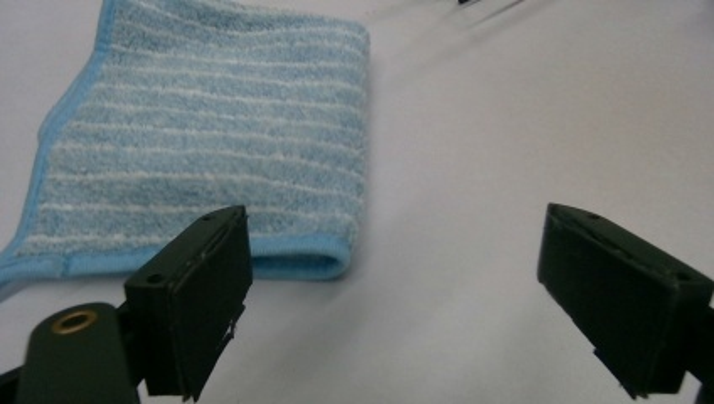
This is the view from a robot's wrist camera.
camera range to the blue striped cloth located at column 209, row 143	6.5 in
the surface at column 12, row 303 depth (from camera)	5.8 in
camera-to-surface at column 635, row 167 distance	8.0 in
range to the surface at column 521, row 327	6.0 in
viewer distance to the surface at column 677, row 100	9.3 in
